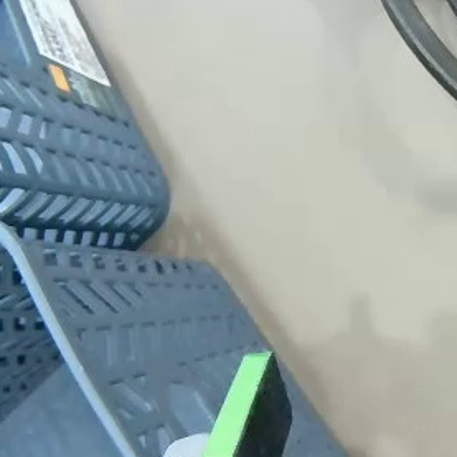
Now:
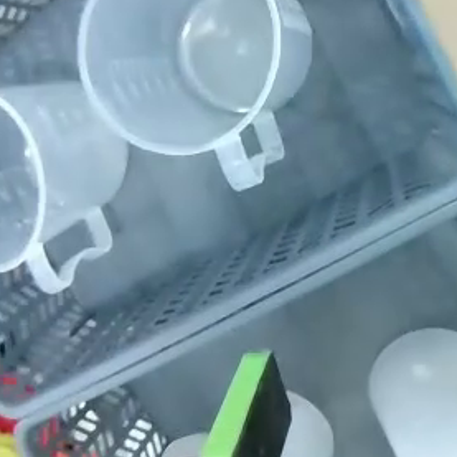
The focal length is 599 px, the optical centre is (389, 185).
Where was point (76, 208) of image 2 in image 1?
out of view
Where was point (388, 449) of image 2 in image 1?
out of view
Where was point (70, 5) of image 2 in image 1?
out of view
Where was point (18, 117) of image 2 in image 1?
out of view
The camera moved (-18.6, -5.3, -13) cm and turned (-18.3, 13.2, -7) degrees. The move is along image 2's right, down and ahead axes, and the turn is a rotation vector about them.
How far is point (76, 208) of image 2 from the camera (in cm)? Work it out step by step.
Match in image 1: out of view, so can't triangulate
Depth ≈ 29.9 cm
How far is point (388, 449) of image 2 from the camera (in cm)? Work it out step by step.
Match in image 1: out of view, so can't triangulate
Depth ≈ 40.6 cm
